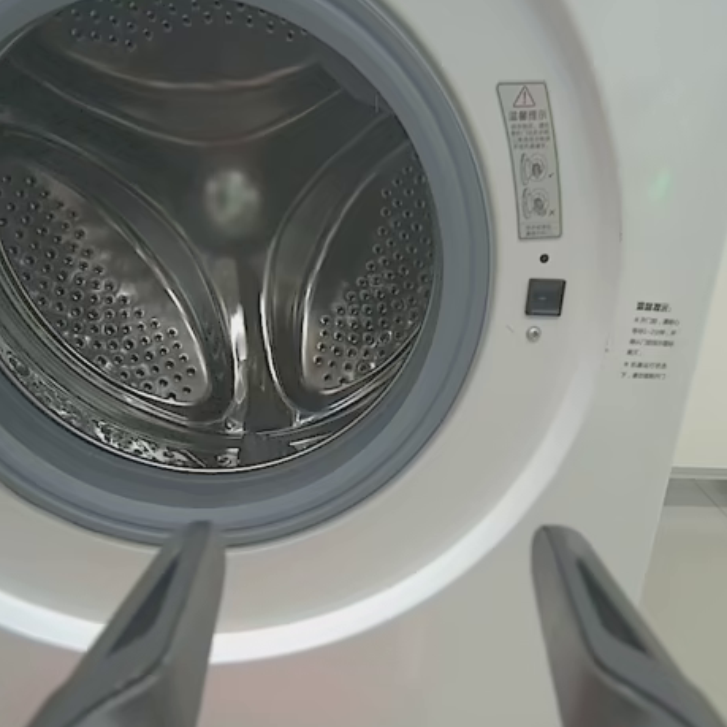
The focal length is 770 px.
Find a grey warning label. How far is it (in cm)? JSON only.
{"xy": [521, 95], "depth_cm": 39.5}
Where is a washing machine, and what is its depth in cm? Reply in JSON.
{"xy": [35, 209], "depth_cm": 73.3}
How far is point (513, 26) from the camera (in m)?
0.38
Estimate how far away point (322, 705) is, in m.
0.53
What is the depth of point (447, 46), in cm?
38.1
